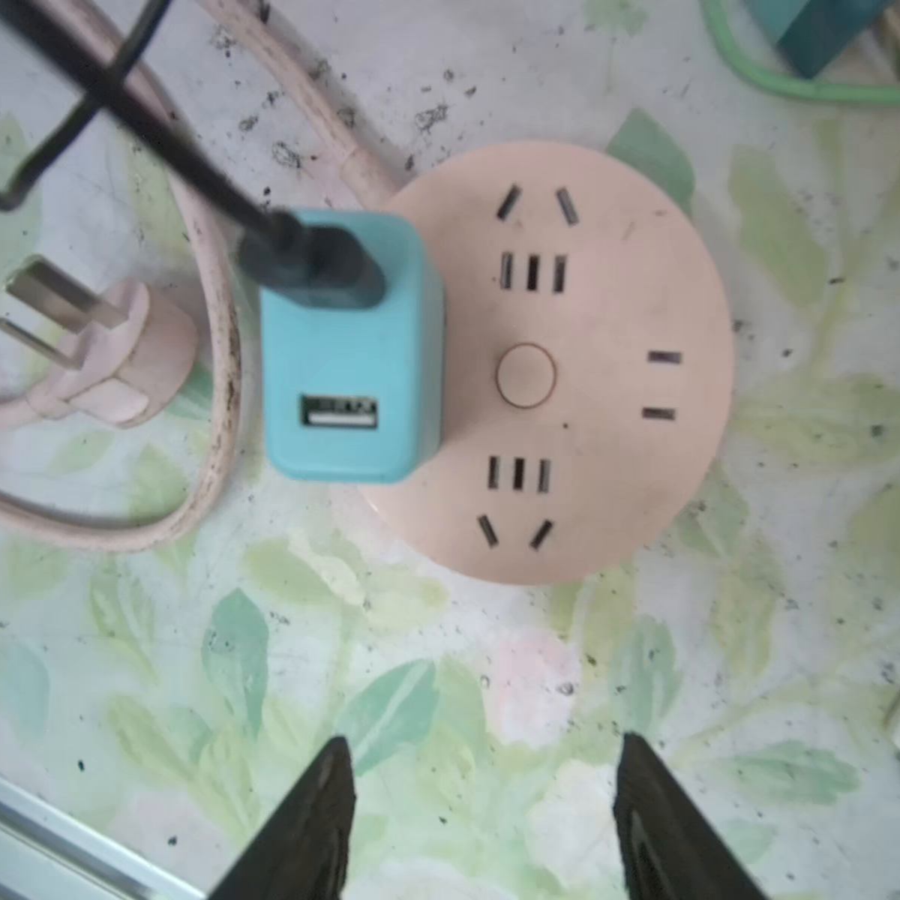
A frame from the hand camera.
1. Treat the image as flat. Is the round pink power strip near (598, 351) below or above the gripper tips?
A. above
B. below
A
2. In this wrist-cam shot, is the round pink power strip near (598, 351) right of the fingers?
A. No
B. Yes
B
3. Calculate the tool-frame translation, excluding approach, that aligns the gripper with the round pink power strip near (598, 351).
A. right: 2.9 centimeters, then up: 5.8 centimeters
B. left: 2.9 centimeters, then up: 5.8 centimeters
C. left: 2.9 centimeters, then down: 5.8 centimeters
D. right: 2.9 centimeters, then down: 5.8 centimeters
A
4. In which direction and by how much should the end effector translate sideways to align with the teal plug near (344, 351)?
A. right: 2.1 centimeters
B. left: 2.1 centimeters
B
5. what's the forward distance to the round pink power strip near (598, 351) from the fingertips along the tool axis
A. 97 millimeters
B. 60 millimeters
B
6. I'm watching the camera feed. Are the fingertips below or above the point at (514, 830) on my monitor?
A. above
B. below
A
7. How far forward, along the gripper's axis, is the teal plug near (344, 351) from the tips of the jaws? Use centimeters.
1.7 centimeters
